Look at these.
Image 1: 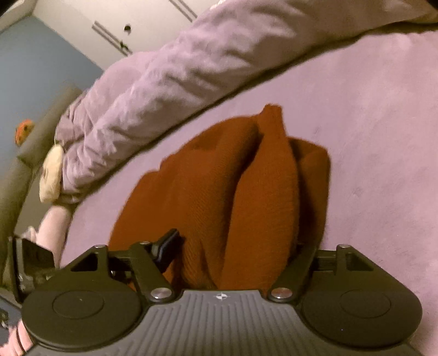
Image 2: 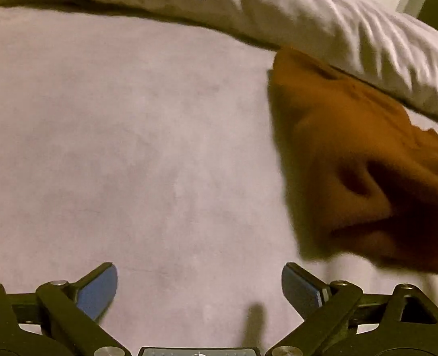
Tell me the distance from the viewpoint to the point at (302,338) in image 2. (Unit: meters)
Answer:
0.067
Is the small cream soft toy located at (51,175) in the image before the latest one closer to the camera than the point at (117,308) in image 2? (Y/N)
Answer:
N
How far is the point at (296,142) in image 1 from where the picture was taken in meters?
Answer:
0.150
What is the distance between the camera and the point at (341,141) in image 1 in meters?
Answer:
0.159
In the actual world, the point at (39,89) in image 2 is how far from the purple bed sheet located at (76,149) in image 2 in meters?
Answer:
0.103
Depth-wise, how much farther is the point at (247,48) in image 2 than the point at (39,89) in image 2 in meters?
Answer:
0.188
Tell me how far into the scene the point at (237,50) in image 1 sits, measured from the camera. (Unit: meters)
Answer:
0.264
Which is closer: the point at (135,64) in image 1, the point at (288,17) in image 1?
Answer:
point at (288,17) in image 1
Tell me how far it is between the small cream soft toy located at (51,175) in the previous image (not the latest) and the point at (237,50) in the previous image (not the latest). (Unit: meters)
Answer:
0.835
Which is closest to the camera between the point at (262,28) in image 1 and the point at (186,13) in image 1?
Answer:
point at (262,28) in image 1
